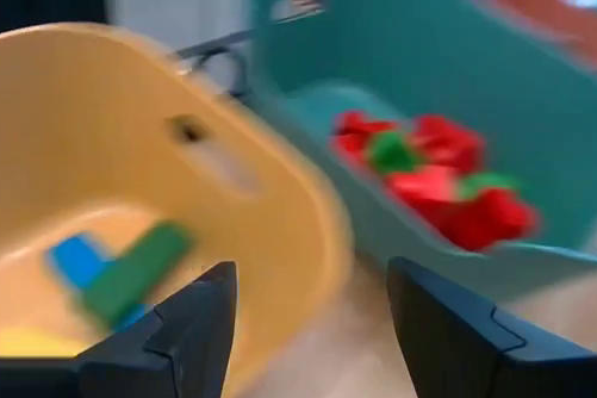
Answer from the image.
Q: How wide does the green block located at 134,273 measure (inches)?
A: I'd say 1.0in.
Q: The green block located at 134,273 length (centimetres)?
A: It measures roughly 7.1cm.
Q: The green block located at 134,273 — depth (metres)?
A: Depth: 0.220m.
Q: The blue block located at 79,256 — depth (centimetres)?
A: 22.6cm or so.
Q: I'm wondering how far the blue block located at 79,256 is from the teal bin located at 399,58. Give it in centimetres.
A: Just about 31.8cm.
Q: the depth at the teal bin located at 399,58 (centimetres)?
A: The teal bin located at 399,58 sits about 35.8cm away.
